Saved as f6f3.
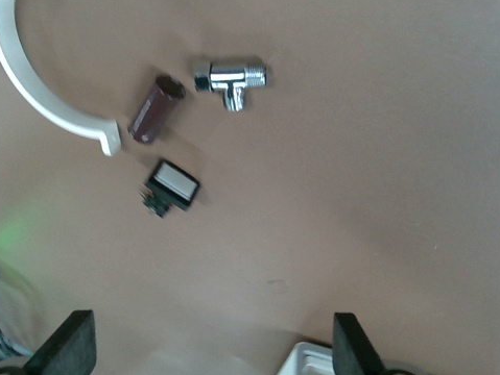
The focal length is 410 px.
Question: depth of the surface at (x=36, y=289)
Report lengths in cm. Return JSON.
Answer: {"value_cm": 59.6}

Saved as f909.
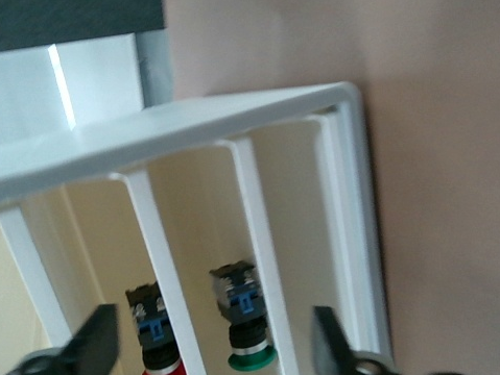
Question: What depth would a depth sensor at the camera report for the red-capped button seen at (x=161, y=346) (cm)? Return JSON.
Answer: {"value_cm": 30.6}

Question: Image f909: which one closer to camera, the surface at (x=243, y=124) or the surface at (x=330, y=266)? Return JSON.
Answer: {"value": "surface at (x=243, y=124)"}

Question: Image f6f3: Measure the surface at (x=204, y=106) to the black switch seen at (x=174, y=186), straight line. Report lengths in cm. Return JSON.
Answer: {"value_cm": 8.7}

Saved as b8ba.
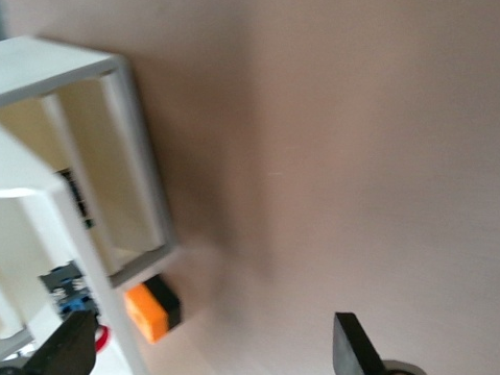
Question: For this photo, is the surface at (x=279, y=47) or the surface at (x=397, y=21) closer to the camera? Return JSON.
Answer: {"value": "surface at (x=397, y=21)"}

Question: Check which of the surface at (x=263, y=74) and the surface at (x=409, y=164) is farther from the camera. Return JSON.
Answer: {"value": "surface at (x=263, y=74)"}

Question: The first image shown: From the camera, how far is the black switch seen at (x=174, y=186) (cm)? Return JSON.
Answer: {"value_cm": 39.7}

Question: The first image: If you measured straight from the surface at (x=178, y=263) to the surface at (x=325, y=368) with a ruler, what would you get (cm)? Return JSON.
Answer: {"value_cm": 23.8}

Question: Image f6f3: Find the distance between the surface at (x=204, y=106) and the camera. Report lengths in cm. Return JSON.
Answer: {"value_cm": 36.6}

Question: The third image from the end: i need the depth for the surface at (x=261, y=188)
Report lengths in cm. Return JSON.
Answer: {"value_cm": 41.1}

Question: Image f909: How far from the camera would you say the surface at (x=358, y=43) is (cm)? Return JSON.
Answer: {"value_cm": 27.0}

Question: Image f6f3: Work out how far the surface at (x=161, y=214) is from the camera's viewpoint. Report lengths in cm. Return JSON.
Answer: {"value_cm": 43.4}

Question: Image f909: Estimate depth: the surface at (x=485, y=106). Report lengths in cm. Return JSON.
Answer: {"value_cm": 20.3}

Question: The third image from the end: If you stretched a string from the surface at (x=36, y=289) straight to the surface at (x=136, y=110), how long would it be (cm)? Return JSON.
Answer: {"value_cm": 37.7}

